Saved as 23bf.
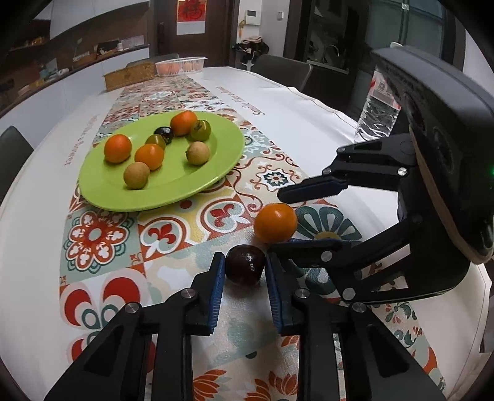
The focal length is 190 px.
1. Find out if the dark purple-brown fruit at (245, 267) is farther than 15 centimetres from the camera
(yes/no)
No
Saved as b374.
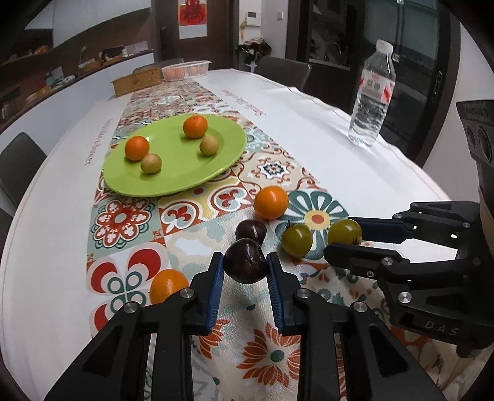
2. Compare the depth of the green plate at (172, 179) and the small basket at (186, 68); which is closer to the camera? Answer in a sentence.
Between the small basket at (186, 68) and the green plate at (172, 179), the nearer to the camera turns out to be the green plate.
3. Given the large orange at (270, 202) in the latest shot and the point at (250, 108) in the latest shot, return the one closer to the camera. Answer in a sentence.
Out of the large orange at (270, 202) in the latest shot and the point at (250, 108) in the latest shot, closest to the camera is the large orange at (270, 202) in the latest shot.
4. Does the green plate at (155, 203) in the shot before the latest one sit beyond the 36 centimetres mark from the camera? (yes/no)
No
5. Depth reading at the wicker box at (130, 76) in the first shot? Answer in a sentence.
Measured from the camera, the wicker box at (130, 76) in the first shot is 59.9 centimetres away.
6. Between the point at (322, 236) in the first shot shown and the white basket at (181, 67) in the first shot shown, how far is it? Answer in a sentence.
The 3D distance between the white basket at (181, 67) in the first shot shown and the point at (322, 236) in the first shot shown comes to 89.7 centimetres.
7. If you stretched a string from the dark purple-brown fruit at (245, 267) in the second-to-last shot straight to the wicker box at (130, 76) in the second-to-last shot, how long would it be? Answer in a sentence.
Taking depth into account, the dark purple-brown fruit at (245, 267) in the second-to-last shot and the wicker box at (130, 76) in the second-to-last shot are 97.9 centimetres apart.
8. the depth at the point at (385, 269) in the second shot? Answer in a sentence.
Along the camera's viewing axis, the point at (385, 269) in the second shot is 7.6 centimetres out.
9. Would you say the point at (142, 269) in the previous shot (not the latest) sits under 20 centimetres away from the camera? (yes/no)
Yes
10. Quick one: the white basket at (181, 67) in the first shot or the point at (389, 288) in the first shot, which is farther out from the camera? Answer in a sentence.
Comparing how far the point at (389, 288) in the first shot and the white basket at (181, 67) in the first shot are from the camera, the farther is the white basket at (181, 67) in the first shot.
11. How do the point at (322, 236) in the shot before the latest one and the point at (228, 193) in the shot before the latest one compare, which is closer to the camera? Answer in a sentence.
Between the point at (228, 193) in the shot before the latest one and the point at (322, 236) in the shot before the latest one, the nearer to the camera turns out to be the point at (322, 236) in the shot before the latest one.
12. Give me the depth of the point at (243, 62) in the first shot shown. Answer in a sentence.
Seen from the camera, the point at (243, 62) in the first shot shown lies at a depth of 163.0 centimetres.
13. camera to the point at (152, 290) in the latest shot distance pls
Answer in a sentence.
From the lens, the point at (152, 290) in the latest shot is about 11.4 centimetres away.
